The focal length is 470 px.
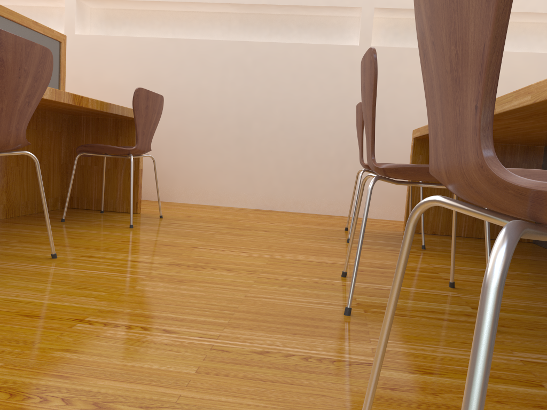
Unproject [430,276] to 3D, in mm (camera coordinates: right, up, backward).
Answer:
(571, -261, -1721)

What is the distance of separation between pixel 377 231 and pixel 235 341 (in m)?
1.91

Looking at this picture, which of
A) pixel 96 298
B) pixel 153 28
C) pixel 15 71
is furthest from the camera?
pixel 153 28

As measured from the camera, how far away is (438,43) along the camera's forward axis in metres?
0.41

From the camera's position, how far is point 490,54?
0.31 metres

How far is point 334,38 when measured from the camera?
11.6 feet

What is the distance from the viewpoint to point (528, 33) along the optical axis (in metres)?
3.37

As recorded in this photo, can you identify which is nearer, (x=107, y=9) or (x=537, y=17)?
(x=537, y=17)

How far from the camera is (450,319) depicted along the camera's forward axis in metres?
1.25

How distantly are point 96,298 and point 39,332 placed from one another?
0.82 ft

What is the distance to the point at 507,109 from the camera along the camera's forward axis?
1.27 meters

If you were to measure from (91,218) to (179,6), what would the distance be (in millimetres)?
1893

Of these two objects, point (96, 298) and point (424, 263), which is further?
point (424, 263)

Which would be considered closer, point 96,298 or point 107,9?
point 96,298

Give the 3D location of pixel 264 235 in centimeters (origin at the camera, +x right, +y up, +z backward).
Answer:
(-4, -15, -238)

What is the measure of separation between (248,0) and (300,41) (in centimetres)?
48

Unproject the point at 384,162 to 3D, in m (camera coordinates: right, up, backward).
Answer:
(0.79, 0.31, -3.37)

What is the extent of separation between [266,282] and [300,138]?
6.83 ft

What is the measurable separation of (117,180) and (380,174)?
1.94 meters

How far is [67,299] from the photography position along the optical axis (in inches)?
47.1

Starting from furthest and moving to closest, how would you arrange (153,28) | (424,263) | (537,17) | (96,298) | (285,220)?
(153,28) → (537,17) → (285,220) → (424,263) → (96,298)

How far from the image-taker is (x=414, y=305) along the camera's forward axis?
4.43 feet

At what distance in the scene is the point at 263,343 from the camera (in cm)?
100
